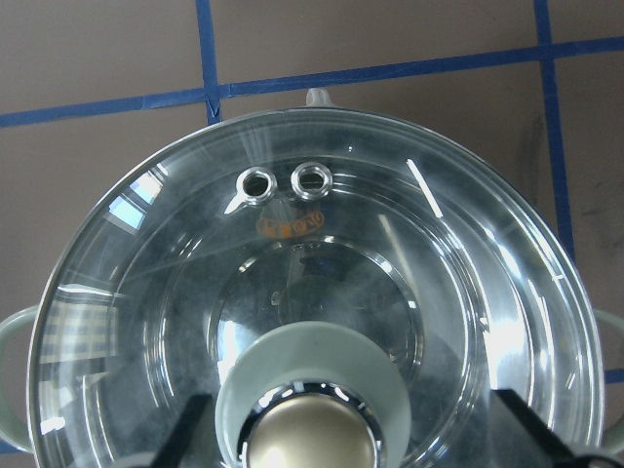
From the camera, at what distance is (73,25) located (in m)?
0.323

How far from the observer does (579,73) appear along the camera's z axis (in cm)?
31.9

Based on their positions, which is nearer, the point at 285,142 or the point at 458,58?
the point at 285,142

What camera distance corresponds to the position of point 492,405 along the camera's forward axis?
0.449 feet

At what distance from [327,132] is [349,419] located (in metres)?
0.110

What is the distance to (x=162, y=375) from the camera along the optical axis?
0.234 meters

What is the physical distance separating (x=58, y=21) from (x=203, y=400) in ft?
1.035

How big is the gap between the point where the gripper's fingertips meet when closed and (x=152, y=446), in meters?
0.129

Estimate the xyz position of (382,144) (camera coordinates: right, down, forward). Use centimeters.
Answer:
(2.7, -3.5, 18.5)

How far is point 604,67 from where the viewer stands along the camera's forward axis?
0.318 m

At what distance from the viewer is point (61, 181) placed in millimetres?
324

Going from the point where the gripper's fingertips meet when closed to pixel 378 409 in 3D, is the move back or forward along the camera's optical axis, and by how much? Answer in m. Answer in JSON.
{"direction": "back", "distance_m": 0.019}

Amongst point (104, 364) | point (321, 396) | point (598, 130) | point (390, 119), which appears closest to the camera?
point (321, 396)

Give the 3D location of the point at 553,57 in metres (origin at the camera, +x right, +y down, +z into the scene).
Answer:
(0.167, -0.124, 0.319)

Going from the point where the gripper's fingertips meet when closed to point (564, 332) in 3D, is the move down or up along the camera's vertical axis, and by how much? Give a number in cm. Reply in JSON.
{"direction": "up", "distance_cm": 1.9}

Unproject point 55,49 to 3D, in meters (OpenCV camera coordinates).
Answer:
(-0.190, -0.131, 0.323)

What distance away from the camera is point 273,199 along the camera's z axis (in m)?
0.201

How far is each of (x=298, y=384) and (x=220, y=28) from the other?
27.5 centimetres

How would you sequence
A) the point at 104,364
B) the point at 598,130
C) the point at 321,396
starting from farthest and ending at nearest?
1. the point at 598,130
2. the point at 104,364
3. the point at 321,396

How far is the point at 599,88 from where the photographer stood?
31.9 cm

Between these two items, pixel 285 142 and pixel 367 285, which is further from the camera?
pixel 367 285

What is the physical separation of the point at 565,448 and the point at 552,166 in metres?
0.259

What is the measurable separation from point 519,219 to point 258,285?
11.9 centimetres

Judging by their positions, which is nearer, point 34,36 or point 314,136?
point 314,136

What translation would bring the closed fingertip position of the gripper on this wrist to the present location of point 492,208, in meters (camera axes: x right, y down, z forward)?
(0.060, -0.069, 0.023)

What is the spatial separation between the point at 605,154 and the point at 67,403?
0.359 metres

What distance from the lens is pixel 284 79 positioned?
321 mm
